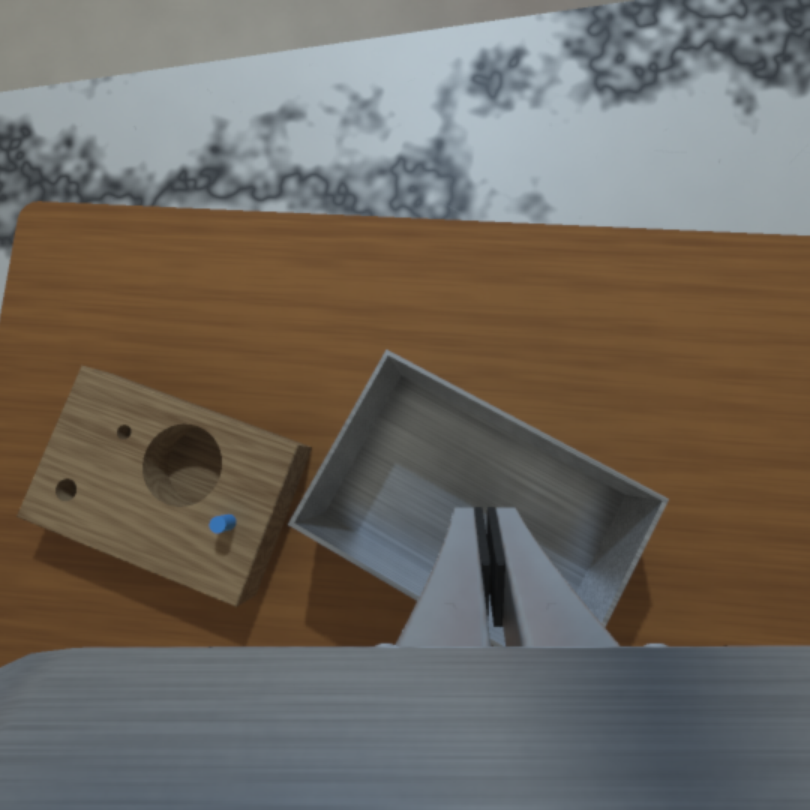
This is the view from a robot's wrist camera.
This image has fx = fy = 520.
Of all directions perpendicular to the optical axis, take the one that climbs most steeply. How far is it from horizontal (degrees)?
about 10 degrees
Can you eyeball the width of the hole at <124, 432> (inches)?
about 0.2 inches
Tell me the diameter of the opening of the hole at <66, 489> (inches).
about 0.3 inches
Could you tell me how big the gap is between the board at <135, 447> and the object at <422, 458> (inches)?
about 0.5 inches
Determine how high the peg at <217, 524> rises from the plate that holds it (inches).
about 0.4 inches
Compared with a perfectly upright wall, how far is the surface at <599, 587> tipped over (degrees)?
about 0 degrees
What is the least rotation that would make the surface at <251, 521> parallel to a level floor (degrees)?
about 0 degrees
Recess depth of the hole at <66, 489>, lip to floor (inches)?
about 0.3 inches
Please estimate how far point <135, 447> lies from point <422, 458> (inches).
about 4.4 inches
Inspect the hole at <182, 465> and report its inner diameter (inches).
about 1.2 inches
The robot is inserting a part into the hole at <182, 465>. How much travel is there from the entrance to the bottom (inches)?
about 0.7 inches
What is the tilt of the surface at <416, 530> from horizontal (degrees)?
about 0 degrees
